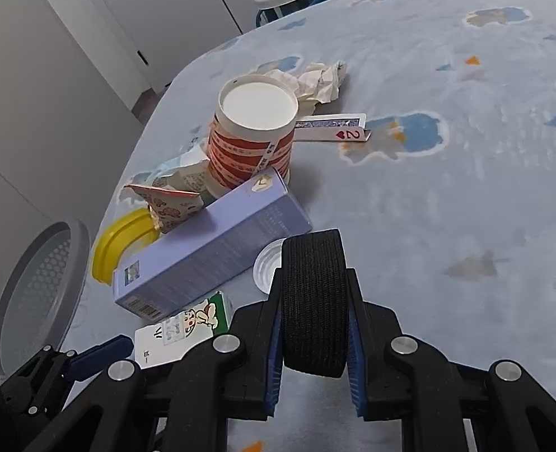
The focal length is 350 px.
Q: camera to the spot at (300, 155) distance pls
(in m) Number only.
A: 0.292
Q: camera to the spot at (251, 449) distance pls
(in m) Number only.
A: 0.168
Q: camera to the spot at (318, 130) distance pls
(in m) Number only.
A: 0.283
Q: camera to the spot at (270, 96) distance pls
(in m) Number only.
A: 0.216
Q: camera to the spot at (216, 120) distance pls
(in m) Number only.
A: 0.214
Q: camera to the spot at (481, 217) distance pls
(in m) Number only.
A: 0.182
Q: Q: distance between the spot at (270, 96) and the spot at (216, 120), in m? Number only.
A: 0.039
Q: Estimate how far from the lens the spot at (86, 28) is. (in m) Number only.
A: 1.490
